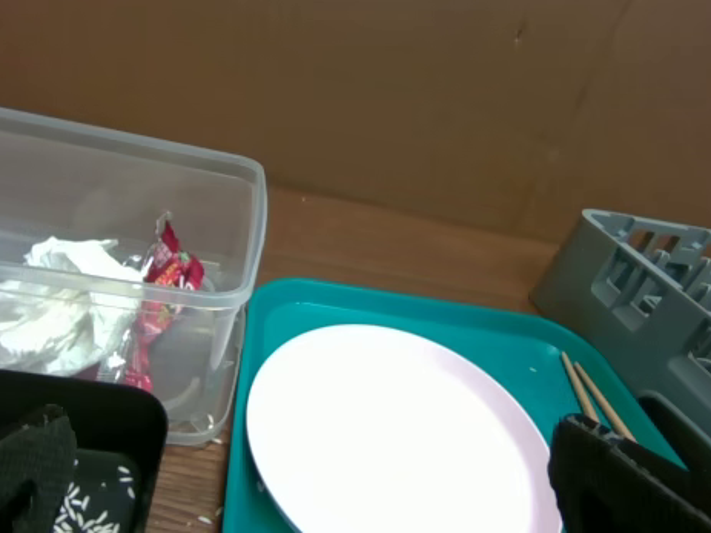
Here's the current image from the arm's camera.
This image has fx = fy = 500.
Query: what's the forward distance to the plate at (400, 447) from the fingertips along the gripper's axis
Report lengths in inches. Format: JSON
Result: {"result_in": 5.9}
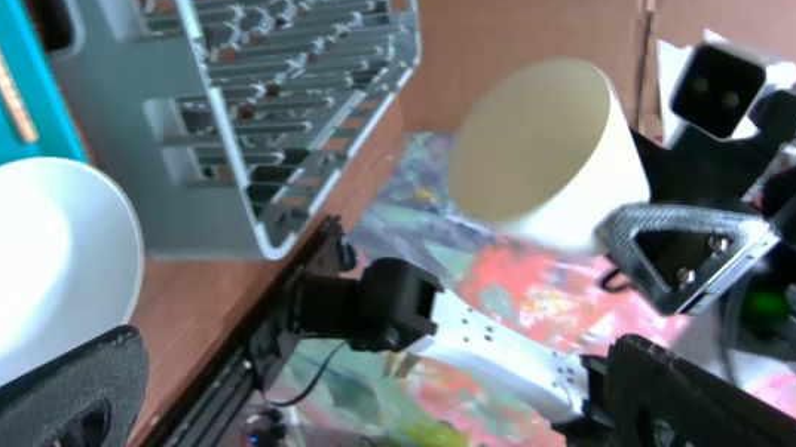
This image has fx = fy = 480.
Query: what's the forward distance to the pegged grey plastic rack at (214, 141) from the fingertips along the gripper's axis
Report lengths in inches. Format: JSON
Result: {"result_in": 8.0}
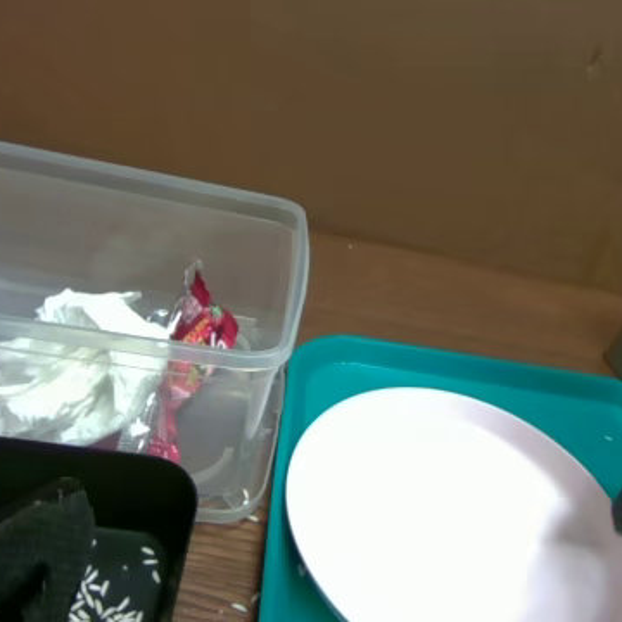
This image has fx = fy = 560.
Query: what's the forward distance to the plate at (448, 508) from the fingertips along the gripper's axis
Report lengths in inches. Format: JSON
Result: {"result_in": 6.3}
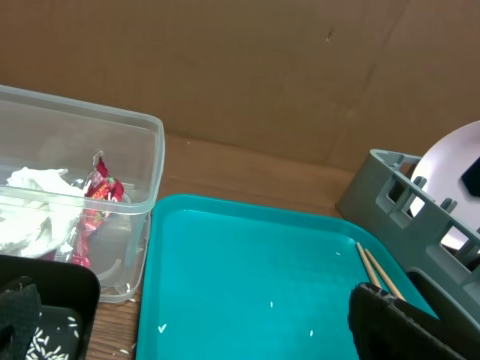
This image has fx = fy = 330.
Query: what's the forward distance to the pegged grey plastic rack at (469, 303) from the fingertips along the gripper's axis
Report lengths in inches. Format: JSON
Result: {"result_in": 6.3}
